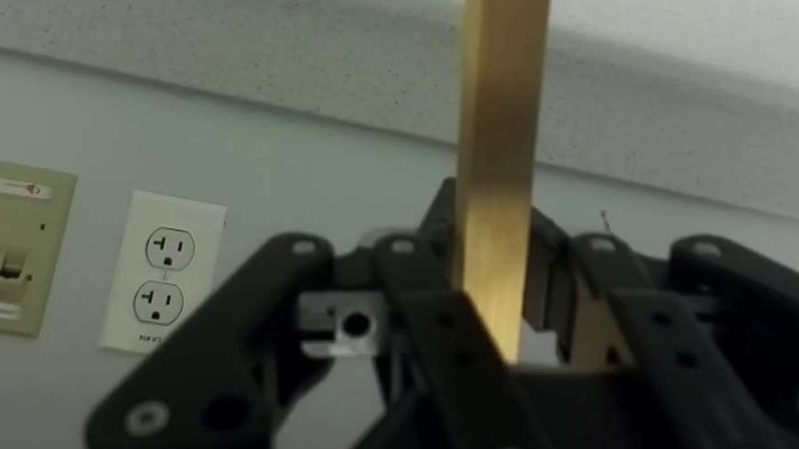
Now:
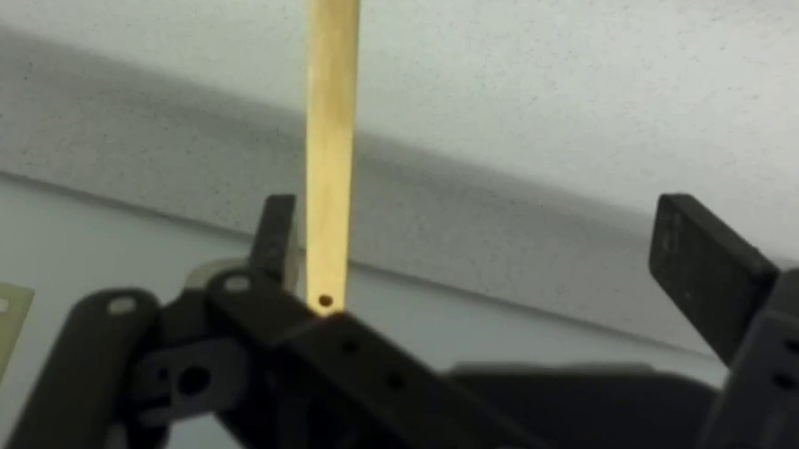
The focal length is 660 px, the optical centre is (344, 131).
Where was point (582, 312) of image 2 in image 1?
[651, 177]
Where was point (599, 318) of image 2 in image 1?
[669, 182]
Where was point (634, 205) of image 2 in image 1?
[720, 62]
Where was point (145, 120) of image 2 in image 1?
out of view
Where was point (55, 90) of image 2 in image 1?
out of view
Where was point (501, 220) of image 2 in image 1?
[567, 82]
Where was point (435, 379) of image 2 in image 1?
on the gripper
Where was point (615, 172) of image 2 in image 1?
[706, 29]
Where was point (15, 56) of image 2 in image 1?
out of view
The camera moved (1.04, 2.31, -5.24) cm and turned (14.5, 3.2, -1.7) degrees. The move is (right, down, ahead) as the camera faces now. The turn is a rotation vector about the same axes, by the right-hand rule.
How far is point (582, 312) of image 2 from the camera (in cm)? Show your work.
Same point in image 1: (651, 177)
Lens distortion: small
With the camera's turn undone = (651, 177) rotated by (-14.5, -3.2, 1.7) degrees = (618, 357)
Parallax in y = 357 - 312 = 45 px
Pixels from centre = 357 - 131 = 226 px
Depth = (focal length * move down - pixels from centre * move ahead) / parallax = (660 * 2.31 - 226 * (-5.24)) / 45 = (1524.6 - (-1184.24)) / 45 = 2708.84 / 45 = 60.2 cm
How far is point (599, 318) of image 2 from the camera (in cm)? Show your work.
Same point in image 1: (669, 182)
Lens distortion: small
With the camera's turn undone = (669, 182) rotated by (-14.5, -3.2, 1.7) degrees = (636, 363)
Parallax in y = 363 - 318 = 45 px
Pixels from centre = 363 - 131 = 232 px
Depth = (focal length * move down - pixels from centre * move ahead) / parallax = (660 * 2.31 - 232 * (-5.24)) / 45 = (1524.6 - (-1215.68)) / 45 = 2740.28 / 45 = 60.9 cm
